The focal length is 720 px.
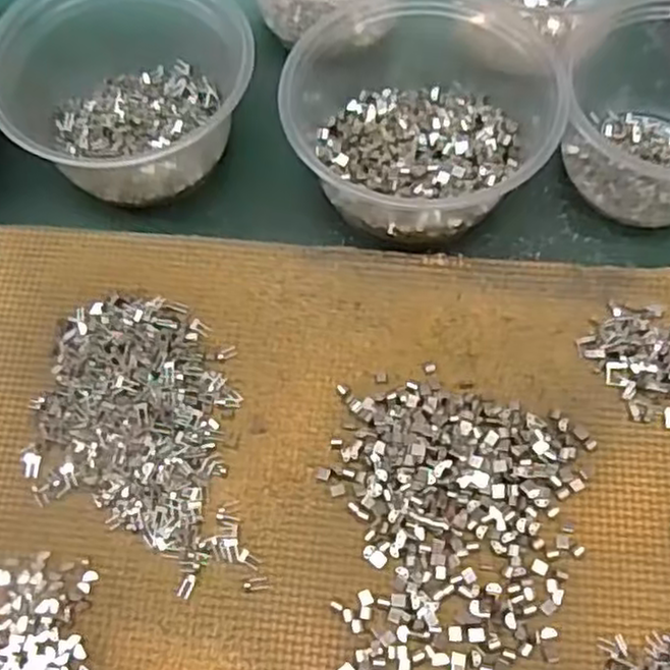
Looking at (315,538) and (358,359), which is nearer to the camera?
(315,538)

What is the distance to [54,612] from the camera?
290 millimetres

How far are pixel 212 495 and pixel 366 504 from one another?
0.071 metres

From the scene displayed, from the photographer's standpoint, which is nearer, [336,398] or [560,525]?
[560,525]

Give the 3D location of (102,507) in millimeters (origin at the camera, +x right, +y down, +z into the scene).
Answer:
(-107, 81, 315)

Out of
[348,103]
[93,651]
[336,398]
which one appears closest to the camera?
[93,651]

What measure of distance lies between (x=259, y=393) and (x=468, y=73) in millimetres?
220

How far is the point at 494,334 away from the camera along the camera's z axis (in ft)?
1.217

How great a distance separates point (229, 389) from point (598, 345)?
181 millimetres

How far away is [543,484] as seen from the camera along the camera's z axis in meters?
0.323

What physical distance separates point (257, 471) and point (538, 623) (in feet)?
0.466

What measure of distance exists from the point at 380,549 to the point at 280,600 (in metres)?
0.049

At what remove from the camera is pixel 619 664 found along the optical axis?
281mm

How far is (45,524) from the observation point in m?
0.314

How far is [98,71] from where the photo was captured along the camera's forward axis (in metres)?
0.444

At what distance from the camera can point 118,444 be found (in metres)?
0.325

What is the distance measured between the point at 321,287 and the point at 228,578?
15.8 cm

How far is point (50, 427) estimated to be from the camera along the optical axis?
0.333 m

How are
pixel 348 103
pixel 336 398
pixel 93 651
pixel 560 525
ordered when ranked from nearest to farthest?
pixel 93 651 < pixel 560 525 < pixel 336 398 < pixel 348 103

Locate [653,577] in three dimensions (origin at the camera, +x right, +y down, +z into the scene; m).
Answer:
(0.139, 0.109, 0.303)

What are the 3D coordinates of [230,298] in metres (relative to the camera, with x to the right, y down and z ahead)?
(-0.055, -0.014, 0.379)

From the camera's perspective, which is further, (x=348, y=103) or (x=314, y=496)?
(x=348, y=103)

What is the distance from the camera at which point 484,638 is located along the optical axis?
11.28 inches
